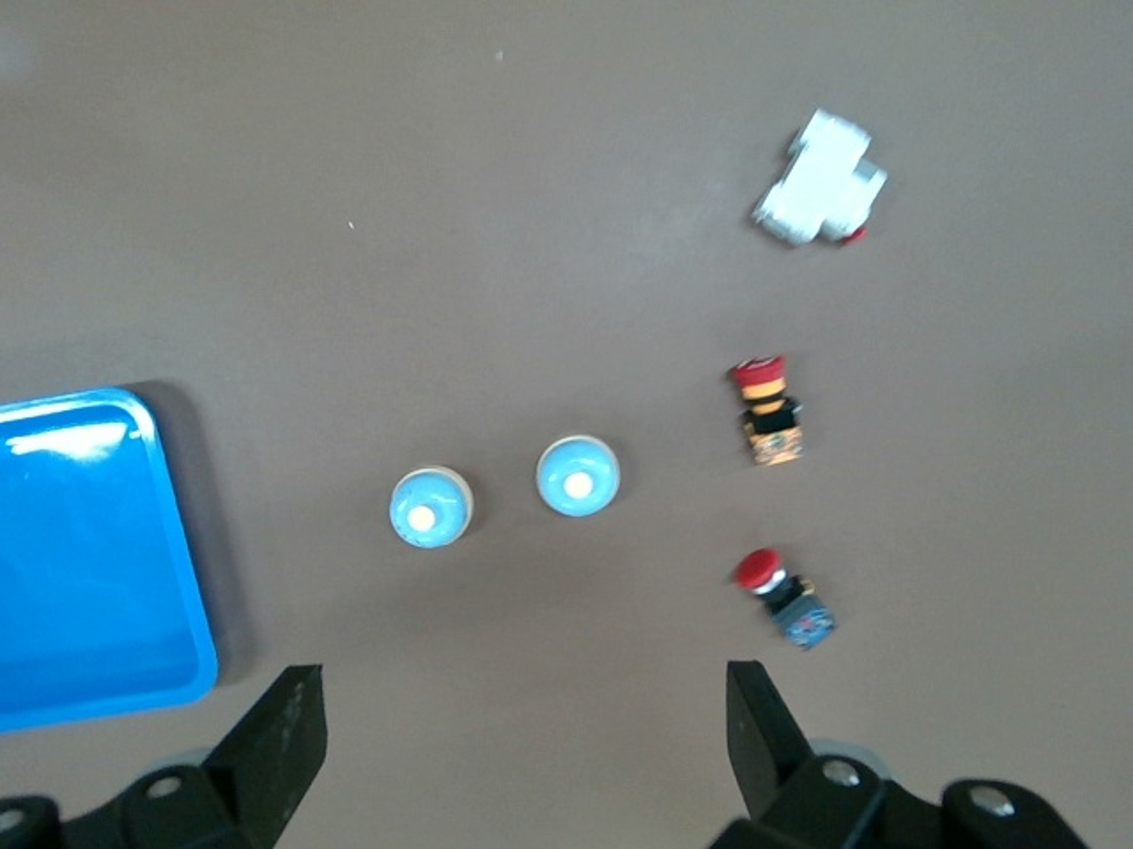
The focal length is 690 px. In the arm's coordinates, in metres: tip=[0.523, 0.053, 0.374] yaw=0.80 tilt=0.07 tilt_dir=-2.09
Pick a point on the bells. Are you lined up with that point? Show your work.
Bells: at (431, 510)
Spot straight below the gripper: (582, 443)
Error right in the image ≈ -0.113 m
Error up in the image ≈ -0.047 m
Image right, in the arm's axes = (cos(yaw), sin(yaw)) = (cos(0.80), sin(0.80)) = (0.697, 0.717)
Image up, in the arm's axes = (-sin(yaw), cos(yaw)) = (-0.717, 0.697)
Move = error right × image right + error up × image up = -0.113 × (0.697, 0.717) + (-0.047) × (-0.717, 0.697) = (-0.045, -0.114) m
New position = tip + move = (0.523, 0.053) + (-0.045, -0.114) = (0.478, -0.061) m
Distance to move = √((-0.045)² + (-0.114)²) = 0.123 m
Lined up (within 0.02 m)? 0.123 ≥ 0.02, so no
